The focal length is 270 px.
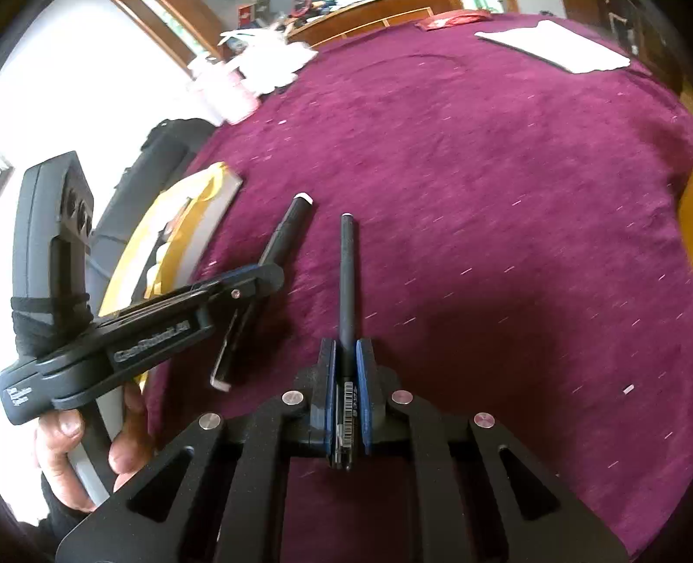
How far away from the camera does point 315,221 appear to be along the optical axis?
0.191 meters

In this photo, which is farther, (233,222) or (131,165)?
(131,165)

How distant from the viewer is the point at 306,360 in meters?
0.143

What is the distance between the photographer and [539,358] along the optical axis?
0.089m

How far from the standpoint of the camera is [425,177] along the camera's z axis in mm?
163

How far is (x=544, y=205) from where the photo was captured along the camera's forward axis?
0.115 meters

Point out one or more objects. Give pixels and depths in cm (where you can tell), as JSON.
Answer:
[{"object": "thin black pen", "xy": [346, 276], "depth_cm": 14.9}, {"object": "white sheet", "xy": [555, 45]}]

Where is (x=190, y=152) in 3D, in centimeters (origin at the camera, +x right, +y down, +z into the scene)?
(-84.3, -70.1, 115.2)

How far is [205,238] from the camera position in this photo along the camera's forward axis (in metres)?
0.244

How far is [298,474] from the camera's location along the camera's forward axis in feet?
0.367

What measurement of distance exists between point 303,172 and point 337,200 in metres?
0.067

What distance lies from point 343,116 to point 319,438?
29.6 cm

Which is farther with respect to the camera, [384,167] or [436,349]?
[384,167]

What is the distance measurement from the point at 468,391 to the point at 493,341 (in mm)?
24

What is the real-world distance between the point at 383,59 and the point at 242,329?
0.432 m

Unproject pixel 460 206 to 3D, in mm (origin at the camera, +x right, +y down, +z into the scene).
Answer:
(66, -43, 141)

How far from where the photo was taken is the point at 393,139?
197mm

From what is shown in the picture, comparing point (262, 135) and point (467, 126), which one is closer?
point (467, 126)
